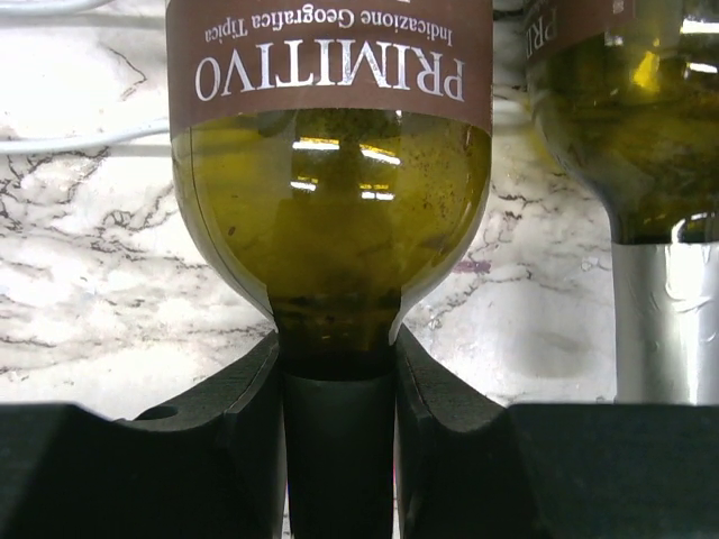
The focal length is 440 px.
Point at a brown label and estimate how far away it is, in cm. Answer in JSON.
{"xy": [248, 56], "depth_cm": 8.0}
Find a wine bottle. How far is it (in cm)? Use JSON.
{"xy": [622, 72], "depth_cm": 10.4}
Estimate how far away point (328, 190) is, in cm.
8.5
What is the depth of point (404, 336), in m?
0.12
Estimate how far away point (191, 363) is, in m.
0.16
